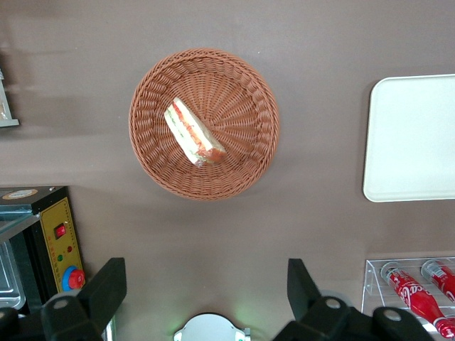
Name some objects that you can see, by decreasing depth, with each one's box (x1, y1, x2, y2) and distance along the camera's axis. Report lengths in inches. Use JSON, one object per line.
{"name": "clear plastic bin", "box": [362, 257, 455, 340], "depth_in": 27.1}
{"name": "red soda bottle", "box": [421, 259, 455, 303], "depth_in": 25.0}
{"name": "white tray", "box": [363, 75, 455, 202], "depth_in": 23.3}
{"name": "brown wicker basket", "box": [129, 48, 279, 200], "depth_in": 21.9}
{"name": "red soda bottle", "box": [381, 262, 455, 338], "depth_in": 21.7}
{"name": "wrapped sandwich", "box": [164, 97, 226, 167], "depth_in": 18.7}

